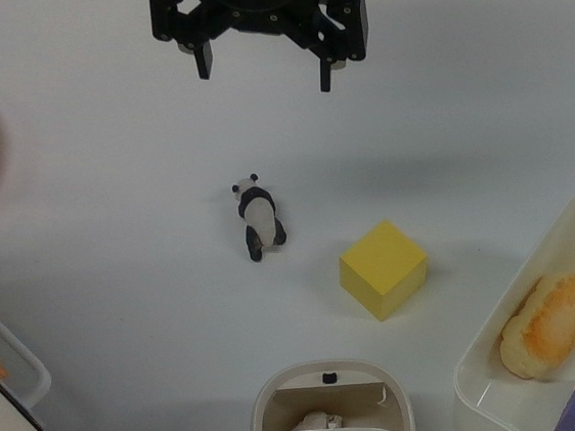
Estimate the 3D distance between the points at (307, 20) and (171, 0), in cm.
9.5
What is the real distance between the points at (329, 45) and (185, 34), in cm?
10.4
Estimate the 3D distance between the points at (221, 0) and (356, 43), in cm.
10.5
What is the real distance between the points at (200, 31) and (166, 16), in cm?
2.4
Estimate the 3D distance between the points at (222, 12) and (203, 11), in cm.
3.6
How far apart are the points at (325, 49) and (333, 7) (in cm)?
3.8
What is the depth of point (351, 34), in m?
0.636
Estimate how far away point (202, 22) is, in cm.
64.2
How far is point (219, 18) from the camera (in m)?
0.624
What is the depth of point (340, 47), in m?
0.658
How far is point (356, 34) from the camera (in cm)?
63.6
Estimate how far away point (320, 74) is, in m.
0.684
